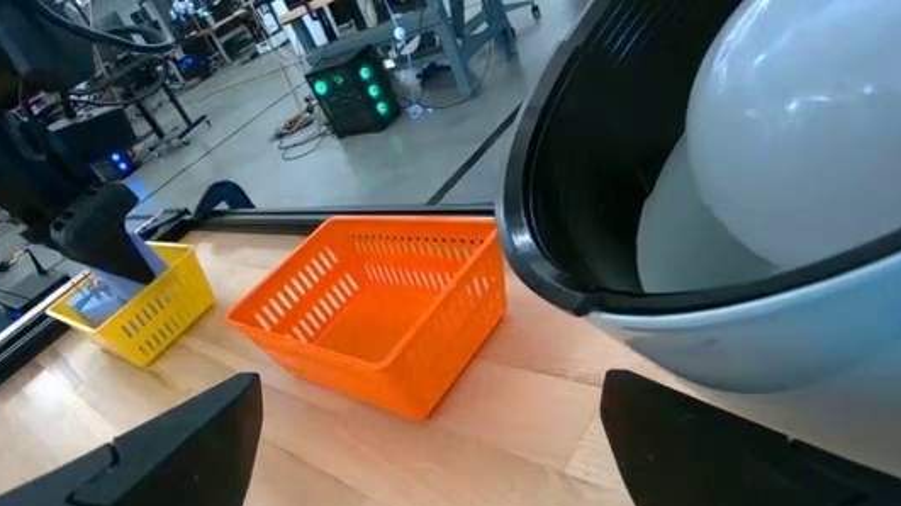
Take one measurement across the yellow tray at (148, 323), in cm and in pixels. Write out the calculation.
Actual size ≈ 10.3 cm
Edge pixels: (94, 339), (194, 255)
Size in pixels = √((194 - 94)² + (339 - 255)²) = 131 px
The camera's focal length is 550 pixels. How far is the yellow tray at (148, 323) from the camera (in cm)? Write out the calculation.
Depth = focal length × actual size / size in pixels = 550 × 10.3 / 131 = 43.2 cm
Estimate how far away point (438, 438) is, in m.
0.271
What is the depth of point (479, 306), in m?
0.289
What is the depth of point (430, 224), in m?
0.323
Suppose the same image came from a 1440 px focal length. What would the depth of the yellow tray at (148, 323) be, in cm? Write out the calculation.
Depth = focal length × actual size / size in pixels = 1440 × 10.3 / 131 = 113.2 cm
